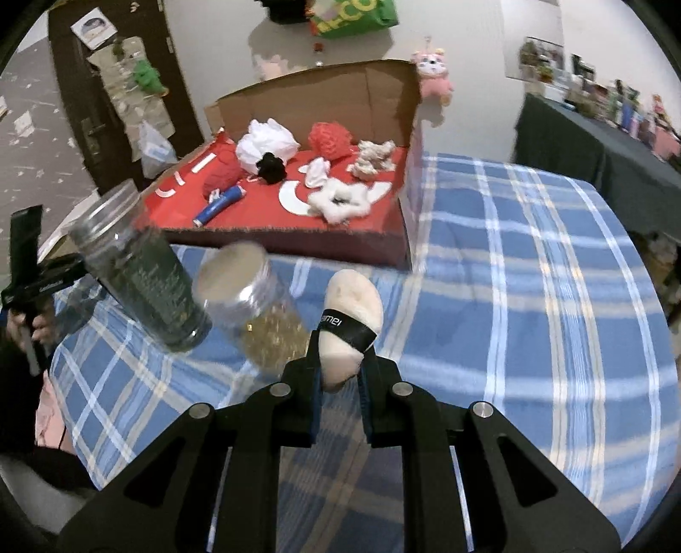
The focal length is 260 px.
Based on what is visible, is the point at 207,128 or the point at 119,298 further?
the point at 207,128

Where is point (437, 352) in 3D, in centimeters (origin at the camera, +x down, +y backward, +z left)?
(4.8, -14.4, -5.9)

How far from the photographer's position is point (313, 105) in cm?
35.2

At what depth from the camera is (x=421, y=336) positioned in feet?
0.50

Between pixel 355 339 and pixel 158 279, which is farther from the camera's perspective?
pixel 158 279

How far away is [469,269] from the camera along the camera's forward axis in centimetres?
18.3

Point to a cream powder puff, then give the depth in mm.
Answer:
(354,312), 99 mm

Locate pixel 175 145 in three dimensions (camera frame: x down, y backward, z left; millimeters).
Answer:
(-770, -1249, 994)

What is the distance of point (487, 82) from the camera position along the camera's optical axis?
2.487 feet

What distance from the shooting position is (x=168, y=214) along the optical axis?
12.64 inches

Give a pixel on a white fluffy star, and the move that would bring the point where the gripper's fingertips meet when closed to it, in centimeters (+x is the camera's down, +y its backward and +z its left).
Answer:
(339, 200), offset (-10.8, -13.0, 0.0)

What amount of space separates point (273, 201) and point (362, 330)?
248 millimetres

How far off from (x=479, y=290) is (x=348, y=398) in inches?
4.57

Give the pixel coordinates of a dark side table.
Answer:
(596, 158)

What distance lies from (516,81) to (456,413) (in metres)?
1.27

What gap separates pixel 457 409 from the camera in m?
0.07

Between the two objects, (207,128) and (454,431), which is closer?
(454,431)

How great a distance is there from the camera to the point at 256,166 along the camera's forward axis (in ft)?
1.05

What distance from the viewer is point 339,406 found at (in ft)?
0.44

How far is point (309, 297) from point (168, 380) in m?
0.13

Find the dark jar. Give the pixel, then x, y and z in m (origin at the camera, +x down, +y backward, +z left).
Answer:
(145, 272), at (0.001, -0.131, 0.120)
